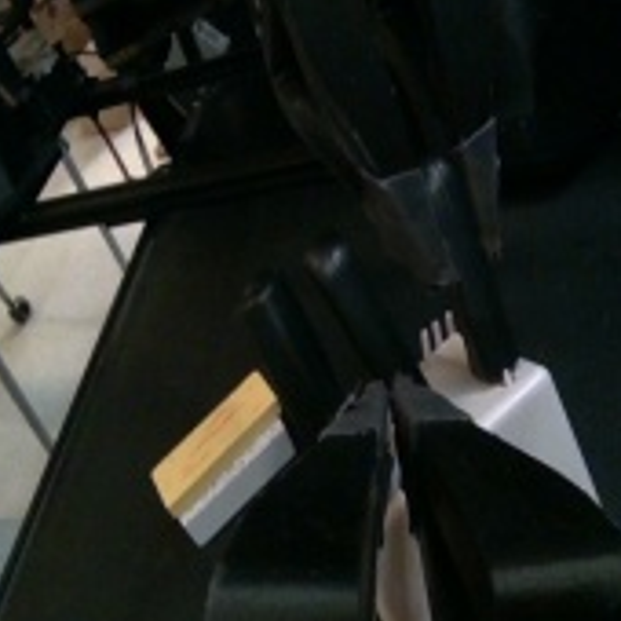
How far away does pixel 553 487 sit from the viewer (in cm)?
8.4

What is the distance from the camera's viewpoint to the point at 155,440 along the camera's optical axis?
1.290ft

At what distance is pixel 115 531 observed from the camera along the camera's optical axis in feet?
1.186

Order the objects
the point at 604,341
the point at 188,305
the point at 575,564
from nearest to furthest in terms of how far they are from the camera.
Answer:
1. the point at 575,564
2. the point at 604,341
3. the point at 188,305

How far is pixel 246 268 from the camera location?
1.533 ft

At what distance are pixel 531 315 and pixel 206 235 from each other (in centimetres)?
28.8

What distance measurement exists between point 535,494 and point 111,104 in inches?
26.87

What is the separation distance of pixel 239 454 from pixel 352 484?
0.238 metres

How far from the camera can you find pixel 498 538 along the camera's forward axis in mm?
75

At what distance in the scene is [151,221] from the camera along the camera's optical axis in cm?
55.4

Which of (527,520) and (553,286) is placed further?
(553,286)

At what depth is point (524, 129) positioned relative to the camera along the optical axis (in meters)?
0.388

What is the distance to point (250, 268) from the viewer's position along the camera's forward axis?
0.465m

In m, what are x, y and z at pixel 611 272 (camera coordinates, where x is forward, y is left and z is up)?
(0.337, -0.185, 0.018)

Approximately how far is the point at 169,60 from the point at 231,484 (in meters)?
0.459

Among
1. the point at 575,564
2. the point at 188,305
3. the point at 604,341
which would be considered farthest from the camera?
the point at 188,305

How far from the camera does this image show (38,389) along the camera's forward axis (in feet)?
5.376

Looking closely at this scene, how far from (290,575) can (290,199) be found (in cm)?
44.0

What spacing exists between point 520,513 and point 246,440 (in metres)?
0.251

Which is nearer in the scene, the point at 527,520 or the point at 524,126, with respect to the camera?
the point at 527,520

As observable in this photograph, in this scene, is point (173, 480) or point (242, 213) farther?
point (242, 213)

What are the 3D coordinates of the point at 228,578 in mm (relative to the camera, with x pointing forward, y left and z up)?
(72, 10, -25)

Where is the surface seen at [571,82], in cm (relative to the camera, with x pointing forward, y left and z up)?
(39.3, -18.4, 12.1)
